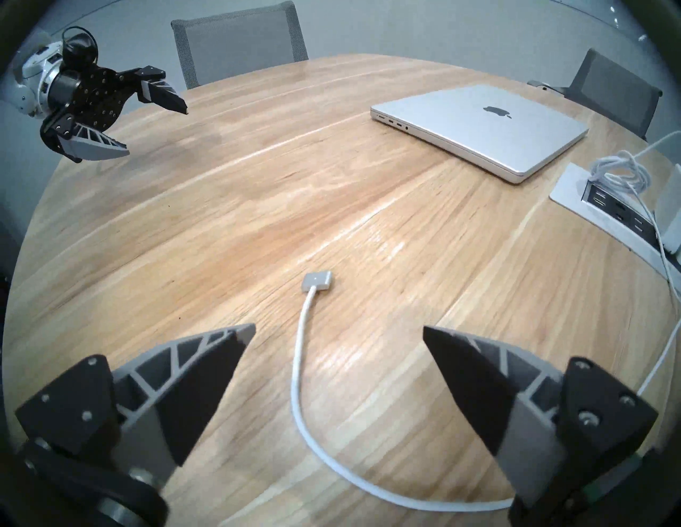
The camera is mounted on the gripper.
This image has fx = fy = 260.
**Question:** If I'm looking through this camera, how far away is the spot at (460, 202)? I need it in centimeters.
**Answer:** 21.8 cm.

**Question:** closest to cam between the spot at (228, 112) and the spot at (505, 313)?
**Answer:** The spot at (505, 313).

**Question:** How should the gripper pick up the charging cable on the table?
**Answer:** Grip the connector gently, not the cord.

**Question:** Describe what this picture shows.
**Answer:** A robot's gripper is held over a wooden table with a white cable, a closed silver laptop and a power strip, while another robot gripper and two chairs are visible around it.

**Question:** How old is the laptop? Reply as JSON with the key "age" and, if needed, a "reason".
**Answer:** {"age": null, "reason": "The photo can't show how old the laptop is."}

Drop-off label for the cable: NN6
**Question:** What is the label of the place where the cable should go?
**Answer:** NN6

